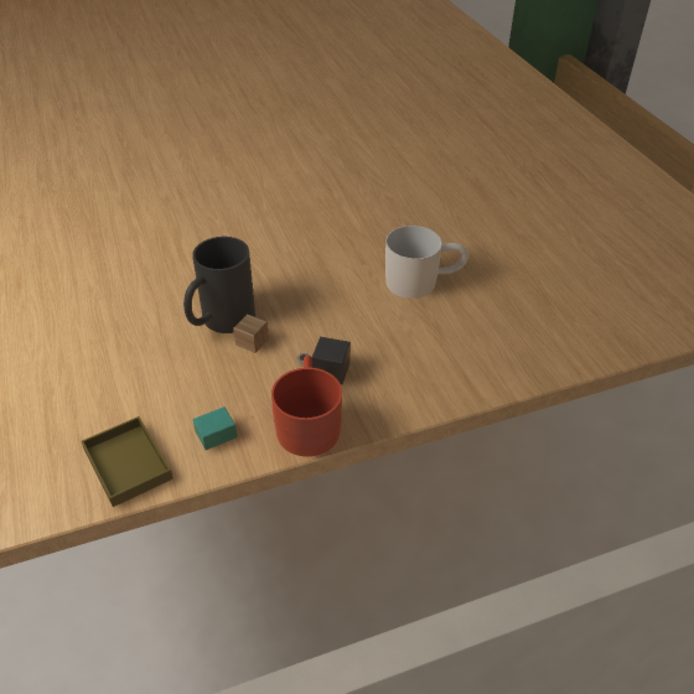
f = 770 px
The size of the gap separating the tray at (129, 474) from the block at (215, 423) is 4.6 centimeters.
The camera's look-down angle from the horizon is 44°.
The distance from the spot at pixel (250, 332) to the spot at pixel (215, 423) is 14.5 centimeters.
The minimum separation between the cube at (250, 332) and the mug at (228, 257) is 0.8 centimeters.
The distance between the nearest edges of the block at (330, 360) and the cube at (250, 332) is 7.6 centimeters.
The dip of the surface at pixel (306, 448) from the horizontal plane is 86°.
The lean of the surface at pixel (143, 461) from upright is 90°.
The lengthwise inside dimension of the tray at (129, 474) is 8.6 centimeters.
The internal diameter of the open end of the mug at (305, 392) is 7.3 centimeters.
